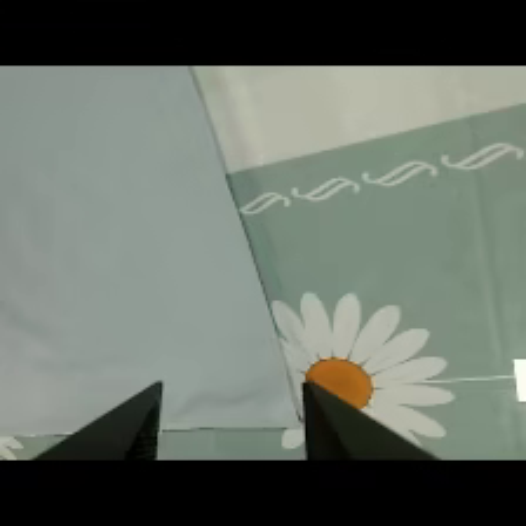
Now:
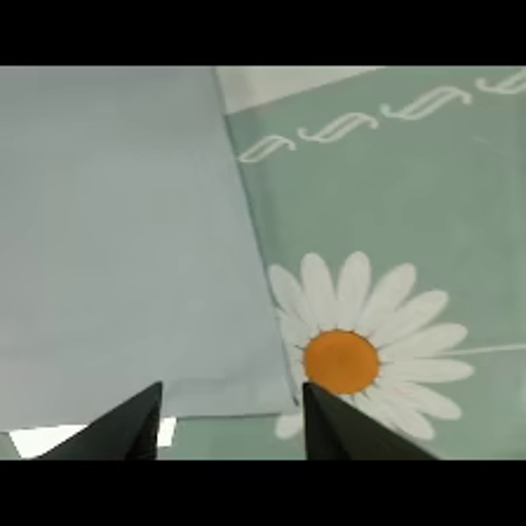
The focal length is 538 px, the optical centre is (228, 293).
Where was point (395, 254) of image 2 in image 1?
[382, 296]
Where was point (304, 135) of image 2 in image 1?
[297, 193]
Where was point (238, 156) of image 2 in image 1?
[240, 208]
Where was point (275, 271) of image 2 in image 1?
[278, 305]
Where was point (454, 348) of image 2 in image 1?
[436, 377]
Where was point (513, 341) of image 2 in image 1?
[489, 373]
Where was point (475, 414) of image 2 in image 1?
[458, 433]
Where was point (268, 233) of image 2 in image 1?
[270, 276]
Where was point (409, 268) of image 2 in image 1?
[394, 309]
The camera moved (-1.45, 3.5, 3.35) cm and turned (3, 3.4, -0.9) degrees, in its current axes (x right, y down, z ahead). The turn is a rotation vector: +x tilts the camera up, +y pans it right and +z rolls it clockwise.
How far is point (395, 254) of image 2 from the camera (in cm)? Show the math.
Match in image 1: (382, 296)
Lens distortion: small
Without the rotation = (382, 296) rotated by (-3, -3.4, 0.9) degrees = (348, 326)
Disparity in y = 326 - 254 = 72 px
Pixels from centre = 326 - 293 = 33 px
Depth = (focal length · move down - pixels from centre · move ahead) / disparity = (538 · 3.5 - 33 · 3.35) / 72 = (1883 - 110.55) / 72 = 1772.45 / 72 = 24.6 cm
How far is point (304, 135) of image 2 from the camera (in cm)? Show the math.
Match in image 1: (297, 193)
Lens distortion: small
Without the rotation = (297, 193) rotated by (-3, -3.4, 0.9) degrees = (266, 223)
Disparity in y = 223 - 135 = 88 px
Pixels from centre = 223 - 293 = -70 px
Depth = (focal length · move down - pixels from centre · move ahead) / disparity = (538 · 3.5 - (-70) · 3.35) / 88 = (1883 - (-234.5)) / 88 = 2117.5 / 88 = 24.1 cm
